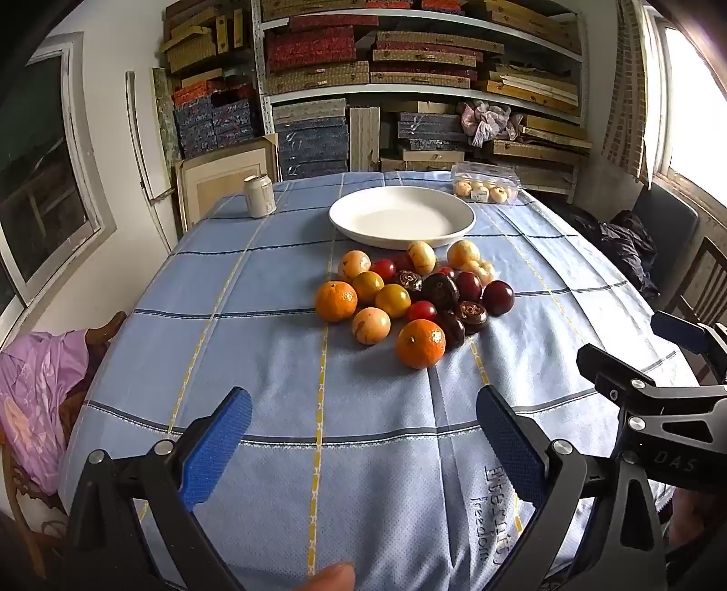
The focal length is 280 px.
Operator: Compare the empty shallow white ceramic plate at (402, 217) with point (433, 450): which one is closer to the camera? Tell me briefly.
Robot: Point (433, 450), it seems.
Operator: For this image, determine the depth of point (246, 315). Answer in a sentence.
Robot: The depth is 334mm.
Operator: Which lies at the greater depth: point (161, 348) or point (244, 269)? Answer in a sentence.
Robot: Point (244, 269) lies farther out.
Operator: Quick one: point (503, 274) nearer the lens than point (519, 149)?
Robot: yep
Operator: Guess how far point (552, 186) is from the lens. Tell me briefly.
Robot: 1322mm from the camera.
